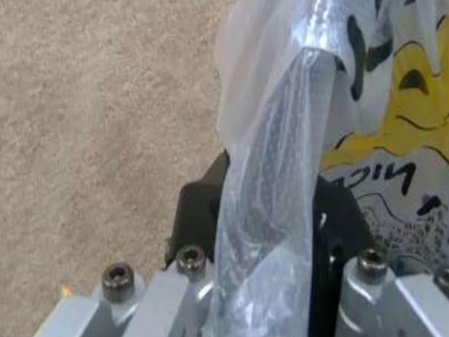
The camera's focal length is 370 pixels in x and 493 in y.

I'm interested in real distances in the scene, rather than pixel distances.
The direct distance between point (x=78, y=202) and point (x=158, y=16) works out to 0.18 meters.
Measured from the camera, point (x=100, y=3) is 0.42 meters away.
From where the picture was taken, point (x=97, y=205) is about 0.36 meters away.
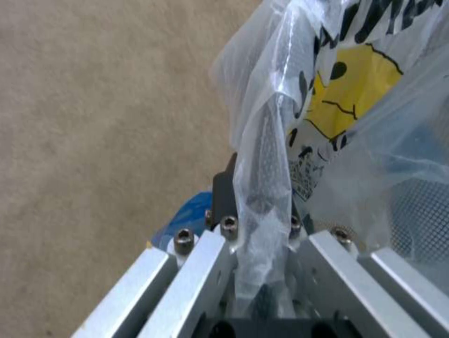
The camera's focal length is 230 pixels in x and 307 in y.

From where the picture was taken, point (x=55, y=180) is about 0.43 meters away.
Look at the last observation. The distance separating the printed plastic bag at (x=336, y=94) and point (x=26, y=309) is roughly 0.49 meters.
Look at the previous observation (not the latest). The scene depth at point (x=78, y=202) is 0.36 meters.
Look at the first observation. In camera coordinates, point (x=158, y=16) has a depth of 0.42 meters.
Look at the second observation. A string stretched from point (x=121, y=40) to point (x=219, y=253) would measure 0.61 meters.
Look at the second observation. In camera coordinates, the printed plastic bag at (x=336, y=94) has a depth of 0.18 meters.
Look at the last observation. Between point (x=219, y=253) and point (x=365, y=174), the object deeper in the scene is point (x=365, y=174).
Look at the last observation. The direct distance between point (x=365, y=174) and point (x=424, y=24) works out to 0.11 meters.
